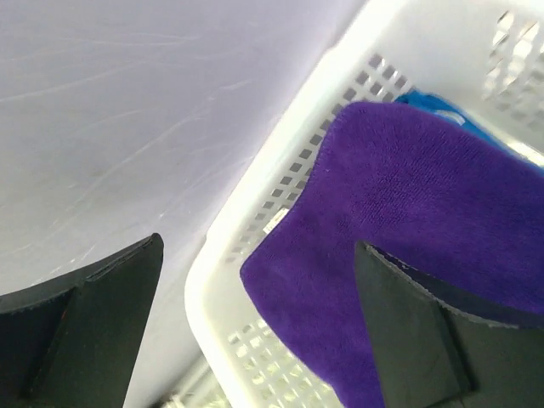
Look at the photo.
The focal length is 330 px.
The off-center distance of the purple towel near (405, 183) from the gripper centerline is 0.068 metres right.
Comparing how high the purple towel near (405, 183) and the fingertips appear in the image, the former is higher.
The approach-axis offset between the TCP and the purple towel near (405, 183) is 0.026 metres.
